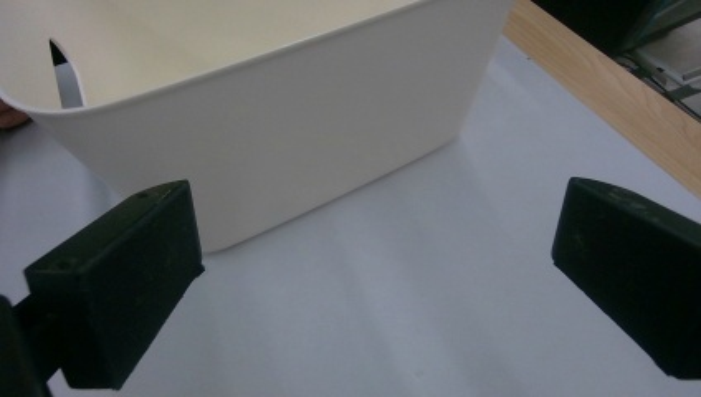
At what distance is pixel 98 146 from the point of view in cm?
13.8

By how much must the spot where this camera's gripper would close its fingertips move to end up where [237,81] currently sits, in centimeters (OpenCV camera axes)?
(-5.3, -5.2, 2.8)

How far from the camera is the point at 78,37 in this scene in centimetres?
23.6

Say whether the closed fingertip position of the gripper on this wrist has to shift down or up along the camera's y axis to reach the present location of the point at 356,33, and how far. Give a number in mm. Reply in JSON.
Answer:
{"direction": "up", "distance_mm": 76}

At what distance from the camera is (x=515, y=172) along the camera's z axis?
0.948 ft

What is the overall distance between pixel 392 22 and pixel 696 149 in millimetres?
339

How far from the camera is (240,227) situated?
233 mm

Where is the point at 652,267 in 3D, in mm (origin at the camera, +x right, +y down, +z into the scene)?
(57, 13, 67)

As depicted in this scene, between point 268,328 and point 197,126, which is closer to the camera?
point 197,126

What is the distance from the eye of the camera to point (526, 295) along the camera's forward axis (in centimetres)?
23.5

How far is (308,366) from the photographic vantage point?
0.703ft

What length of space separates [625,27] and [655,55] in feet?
0.65

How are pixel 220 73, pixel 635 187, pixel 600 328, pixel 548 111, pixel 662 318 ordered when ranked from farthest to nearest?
pixel 548 111
pixel 635 187
pixel 600 328
pixel 220 73
pixel 662 318

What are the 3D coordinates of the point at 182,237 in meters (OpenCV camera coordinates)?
(-0.038, 0.009, 0.081)

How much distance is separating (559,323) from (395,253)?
0.364ft

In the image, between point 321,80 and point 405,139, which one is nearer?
point 321,80

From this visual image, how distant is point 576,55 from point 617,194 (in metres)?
0.41

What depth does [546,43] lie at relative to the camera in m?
0.41

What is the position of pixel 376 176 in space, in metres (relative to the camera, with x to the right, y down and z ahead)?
(0.020, -0.017, 0.272)

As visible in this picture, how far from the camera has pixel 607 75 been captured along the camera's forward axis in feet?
1.25

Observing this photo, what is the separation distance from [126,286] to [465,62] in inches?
8.20

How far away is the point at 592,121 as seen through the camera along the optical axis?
1.042 ft

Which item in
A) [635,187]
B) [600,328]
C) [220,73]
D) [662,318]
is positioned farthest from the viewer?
[635,187]

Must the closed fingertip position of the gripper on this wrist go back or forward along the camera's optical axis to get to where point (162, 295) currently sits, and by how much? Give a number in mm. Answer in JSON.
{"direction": "back", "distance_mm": 38}

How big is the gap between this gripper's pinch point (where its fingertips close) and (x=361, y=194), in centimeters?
16.8

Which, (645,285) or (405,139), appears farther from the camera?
(405,139)

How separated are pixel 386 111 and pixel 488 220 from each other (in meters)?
0.12
